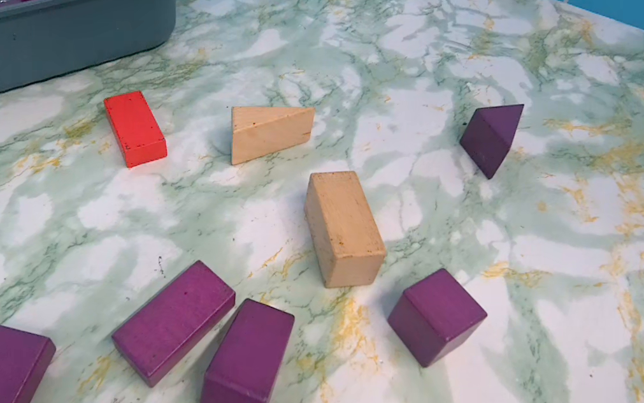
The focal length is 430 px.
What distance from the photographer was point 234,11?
446mm

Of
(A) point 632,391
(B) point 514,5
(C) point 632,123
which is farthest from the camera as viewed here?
(B) point 514,5

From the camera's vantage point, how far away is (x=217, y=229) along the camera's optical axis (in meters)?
0.261

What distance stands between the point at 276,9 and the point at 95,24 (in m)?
0.202

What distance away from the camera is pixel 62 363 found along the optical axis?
190 millimetres

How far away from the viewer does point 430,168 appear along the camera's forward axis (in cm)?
33.6

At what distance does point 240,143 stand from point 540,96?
0.914 feet

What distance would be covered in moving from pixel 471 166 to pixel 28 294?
307 mm

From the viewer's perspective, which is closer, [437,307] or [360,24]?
[437,307]

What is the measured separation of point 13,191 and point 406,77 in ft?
1.087

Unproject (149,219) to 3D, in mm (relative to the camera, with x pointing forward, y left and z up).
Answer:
(256, 110, -10)

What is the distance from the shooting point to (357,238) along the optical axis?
24.0 cm

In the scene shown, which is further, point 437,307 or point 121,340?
point 437,307

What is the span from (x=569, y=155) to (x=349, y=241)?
22.2 centimetres

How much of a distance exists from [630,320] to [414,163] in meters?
0.148

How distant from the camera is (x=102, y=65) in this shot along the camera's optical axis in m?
0.351

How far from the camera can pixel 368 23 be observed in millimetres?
470

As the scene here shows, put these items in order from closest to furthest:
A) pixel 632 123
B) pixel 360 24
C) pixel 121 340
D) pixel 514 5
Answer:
pixel 121 340, pixel 632 123, pixel 360 24, pixel 514 5

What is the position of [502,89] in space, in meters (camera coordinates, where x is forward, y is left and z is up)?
(0.422, -0.152, 0.091)

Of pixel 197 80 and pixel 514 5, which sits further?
pixel 514 5

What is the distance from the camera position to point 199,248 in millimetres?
250

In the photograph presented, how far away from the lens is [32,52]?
0.295m

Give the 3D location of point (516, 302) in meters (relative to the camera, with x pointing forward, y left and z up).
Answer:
(0.271, -0.106, -0.055)
